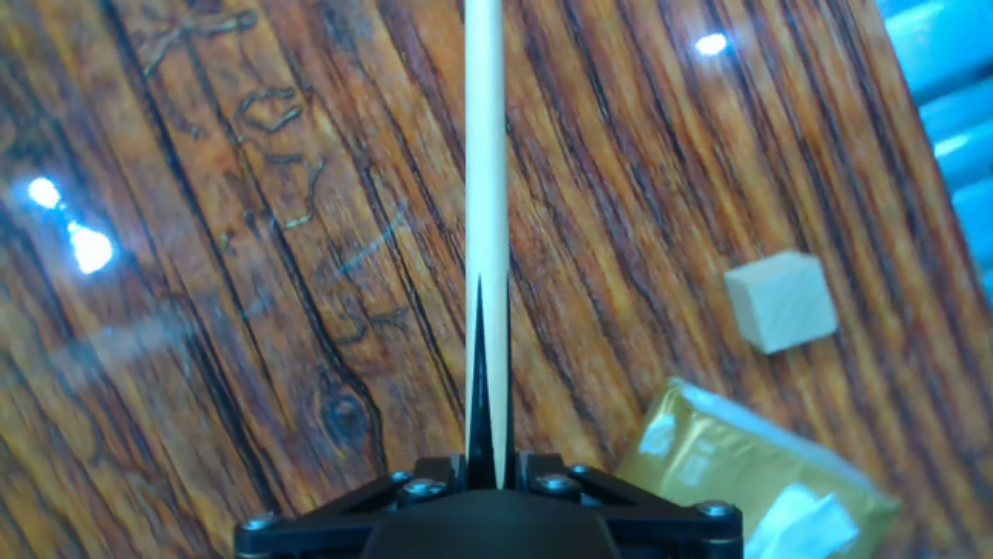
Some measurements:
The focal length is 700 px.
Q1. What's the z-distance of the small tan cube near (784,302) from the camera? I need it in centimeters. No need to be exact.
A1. 28

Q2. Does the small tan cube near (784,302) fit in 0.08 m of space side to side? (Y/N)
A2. Y

